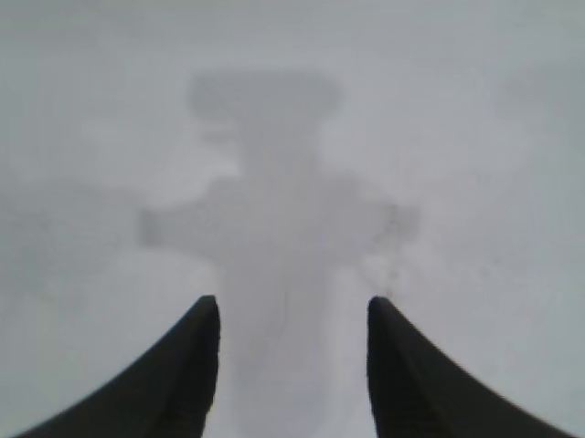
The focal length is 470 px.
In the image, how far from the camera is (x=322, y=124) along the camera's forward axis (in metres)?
0.286

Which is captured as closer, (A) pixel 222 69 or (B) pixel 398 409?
(B) pixel 398 409

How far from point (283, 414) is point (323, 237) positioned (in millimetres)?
125

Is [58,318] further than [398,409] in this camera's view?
Yes

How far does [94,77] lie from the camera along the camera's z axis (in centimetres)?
25.1

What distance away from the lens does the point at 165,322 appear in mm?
277

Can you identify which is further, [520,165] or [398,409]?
[520,165]

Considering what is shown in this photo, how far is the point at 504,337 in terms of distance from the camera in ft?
1.038

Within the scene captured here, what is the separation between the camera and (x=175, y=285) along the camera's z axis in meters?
0.276

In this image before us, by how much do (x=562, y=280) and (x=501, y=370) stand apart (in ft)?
0.237

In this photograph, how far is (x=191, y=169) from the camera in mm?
262

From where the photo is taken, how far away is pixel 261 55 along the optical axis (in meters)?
0.276

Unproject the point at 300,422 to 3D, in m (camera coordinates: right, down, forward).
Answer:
(0.003, 0.145, 0.319)

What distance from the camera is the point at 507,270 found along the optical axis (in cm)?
30.8

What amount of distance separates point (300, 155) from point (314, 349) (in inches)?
5.07

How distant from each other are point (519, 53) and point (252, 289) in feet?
0.714

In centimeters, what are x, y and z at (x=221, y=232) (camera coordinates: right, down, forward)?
(-4.6, 1.4, 29.2)

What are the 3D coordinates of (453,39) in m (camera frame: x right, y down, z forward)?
(0.094, -0.100, 0.279)

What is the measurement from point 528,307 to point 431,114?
0.144 metres

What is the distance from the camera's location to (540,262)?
1.009 ft

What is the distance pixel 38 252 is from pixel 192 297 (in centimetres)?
8.9
